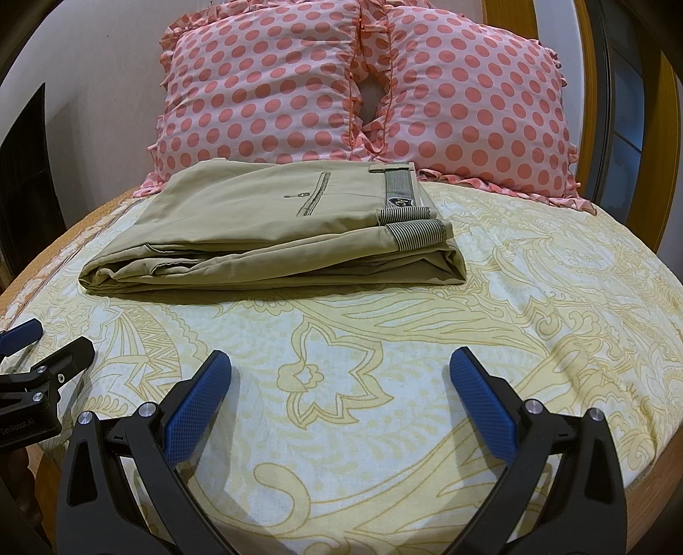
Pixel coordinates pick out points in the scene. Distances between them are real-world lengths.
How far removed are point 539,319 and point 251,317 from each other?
0.590ft

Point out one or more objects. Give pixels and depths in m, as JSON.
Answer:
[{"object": "pants", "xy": [273, 239], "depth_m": 0.153}]

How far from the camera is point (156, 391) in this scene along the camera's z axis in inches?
3.94

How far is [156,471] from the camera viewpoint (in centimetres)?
4.0

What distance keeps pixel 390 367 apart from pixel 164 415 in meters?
0.097

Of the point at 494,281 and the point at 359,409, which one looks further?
the point at 494,281

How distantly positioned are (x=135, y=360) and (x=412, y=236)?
0.586 feet

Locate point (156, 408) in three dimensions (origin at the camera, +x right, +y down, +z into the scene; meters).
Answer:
(-0.058, 0.041, 0.062)

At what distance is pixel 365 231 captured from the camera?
150 mm

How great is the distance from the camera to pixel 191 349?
0.125 m

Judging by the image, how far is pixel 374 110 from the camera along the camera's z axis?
0.443 m

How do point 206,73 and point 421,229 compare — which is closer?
point 421,229

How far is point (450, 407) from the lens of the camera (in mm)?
97

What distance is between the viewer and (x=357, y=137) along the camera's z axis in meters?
0.400

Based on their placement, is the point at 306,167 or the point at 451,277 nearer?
the point at 451,277

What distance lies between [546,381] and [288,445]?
128 mm

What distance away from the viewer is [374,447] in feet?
0.284

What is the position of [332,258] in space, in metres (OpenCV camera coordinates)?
(-0.003, -0.013, 0.149)
